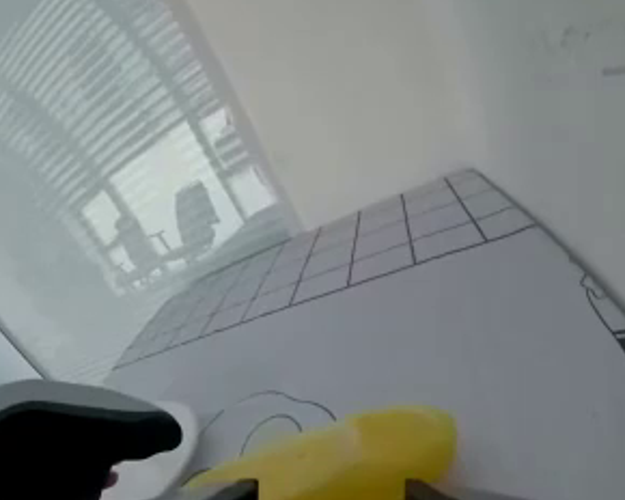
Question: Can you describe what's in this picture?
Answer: A long yellow object sits at the bottom of a white surface marked with black curves and a grid, with a dark gripper part and a rounded white item to the left and chairs reflected in a glossy panel behind.

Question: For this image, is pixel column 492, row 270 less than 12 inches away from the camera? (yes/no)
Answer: yes

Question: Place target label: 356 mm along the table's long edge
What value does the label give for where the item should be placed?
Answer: The label gives 356 mm along the table's long edge.

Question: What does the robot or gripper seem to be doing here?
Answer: It seems to be picking up or moving a yellow object over a white surface.

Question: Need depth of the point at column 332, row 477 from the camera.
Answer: ~3.9 inches

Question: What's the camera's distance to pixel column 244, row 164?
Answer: ~20.6 inches

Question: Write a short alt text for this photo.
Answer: A tilted close view of a yellow object by dark gripper parts on a white surface with a black grid drawn on it.

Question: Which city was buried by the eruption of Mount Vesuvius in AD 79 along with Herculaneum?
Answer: Pompeii

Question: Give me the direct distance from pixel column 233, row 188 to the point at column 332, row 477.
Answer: ~19.7 inches

